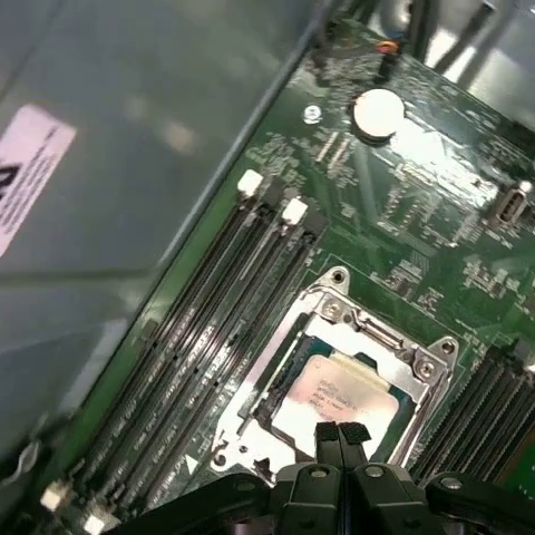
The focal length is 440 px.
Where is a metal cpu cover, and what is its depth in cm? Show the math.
Location: (300, 385)
Endpoints: (257, 356), (410, 448)
Apparent span = √((410 - 257)² + (448 - 356)²) = 179 px
True span ≈ 7.6 cm
Distance from the camera = focal length · true span / apparent span = 440 · 7.6 / 179 = 18.7 cm
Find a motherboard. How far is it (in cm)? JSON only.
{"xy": [399, 266], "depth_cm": 18.9}
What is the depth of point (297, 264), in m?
0.187
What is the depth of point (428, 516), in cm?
9.0
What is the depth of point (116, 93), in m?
0.091
